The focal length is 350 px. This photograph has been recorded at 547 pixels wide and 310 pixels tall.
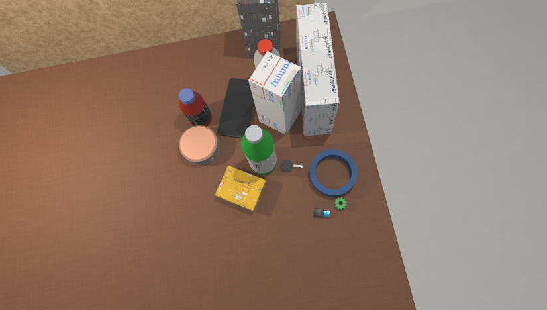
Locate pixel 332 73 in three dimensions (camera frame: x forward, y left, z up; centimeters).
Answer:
(65.9, -10.9, 15.2)

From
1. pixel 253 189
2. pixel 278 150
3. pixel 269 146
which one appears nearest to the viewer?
pixel 269 146

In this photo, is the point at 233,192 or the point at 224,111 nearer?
the point at 233,192

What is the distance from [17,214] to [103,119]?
0.282 m

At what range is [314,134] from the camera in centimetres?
79.2

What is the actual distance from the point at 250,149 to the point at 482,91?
4.137 feet

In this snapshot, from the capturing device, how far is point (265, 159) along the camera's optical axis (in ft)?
2.227

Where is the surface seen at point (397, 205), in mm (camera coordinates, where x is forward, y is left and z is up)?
(1368, -479, -193)

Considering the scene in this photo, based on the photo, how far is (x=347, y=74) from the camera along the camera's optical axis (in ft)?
2.750

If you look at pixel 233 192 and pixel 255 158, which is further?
pixel 233 192

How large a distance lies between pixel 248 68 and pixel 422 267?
975 millimetres

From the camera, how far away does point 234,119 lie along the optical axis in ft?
2.674

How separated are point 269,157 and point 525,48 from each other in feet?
4.752

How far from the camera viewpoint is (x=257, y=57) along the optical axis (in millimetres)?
736

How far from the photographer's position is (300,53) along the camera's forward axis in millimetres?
675

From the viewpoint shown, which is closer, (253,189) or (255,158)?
(255,158)

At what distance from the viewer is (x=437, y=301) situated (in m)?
1.263

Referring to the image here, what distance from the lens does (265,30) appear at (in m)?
0.759

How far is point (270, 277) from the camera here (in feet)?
2.360

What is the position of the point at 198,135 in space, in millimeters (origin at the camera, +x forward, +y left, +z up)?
(781, 166, 43)

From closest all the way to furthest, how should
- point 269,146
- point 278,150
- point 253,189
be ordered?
1. point 269,146
2. point 253,189
3. point 278,150

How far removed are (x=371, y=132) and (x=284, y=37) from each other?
28.33 inches

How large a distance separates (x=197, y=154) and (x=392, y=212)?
0.888m
